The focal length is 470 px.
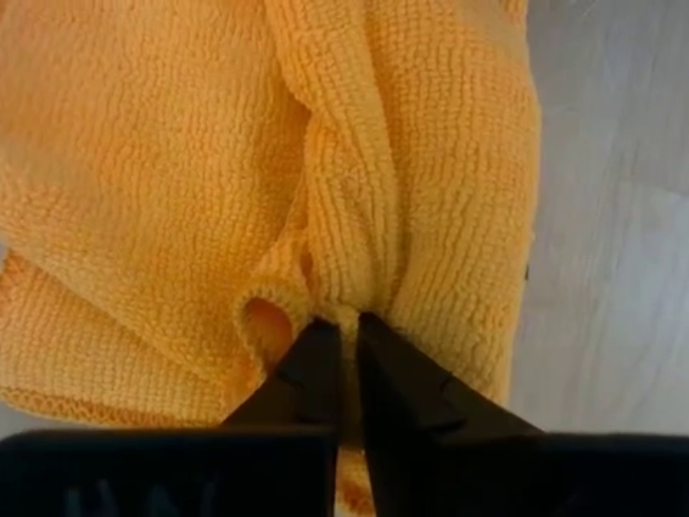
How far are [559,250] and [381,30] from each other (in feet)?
0.203

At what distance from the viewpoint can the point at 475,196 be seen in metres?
0.096

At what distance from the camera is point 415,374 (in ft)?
0.251

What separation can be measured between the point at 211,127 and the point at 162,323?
0.154 feet

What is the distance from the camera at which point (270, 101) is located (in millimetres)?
108

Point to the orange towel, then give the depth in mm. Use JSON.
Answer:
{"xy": [269, 187], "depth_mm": 108}

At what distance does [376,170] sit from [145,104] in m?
0.057

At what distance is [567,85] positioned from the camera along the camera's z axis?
109 millimetres

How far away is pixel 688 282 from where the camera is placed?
0.372ft

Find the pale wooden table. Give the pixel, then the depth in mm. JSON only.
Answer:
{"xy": [643, 216], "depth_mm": 111}

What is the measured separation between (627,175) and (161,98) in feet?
0.357

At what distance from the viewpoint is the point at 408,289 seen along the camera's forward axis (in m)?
0.097

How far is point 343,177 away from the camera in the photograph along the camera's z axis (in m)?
0.095

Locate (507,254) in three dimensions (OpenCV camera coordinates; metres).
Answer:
(0.033, -0.001, 0.097)

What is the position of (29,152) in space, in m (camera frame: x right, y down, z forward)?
(-0.071, -0.024, 0.099)

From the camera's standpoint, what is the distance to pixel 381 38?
0.326ft
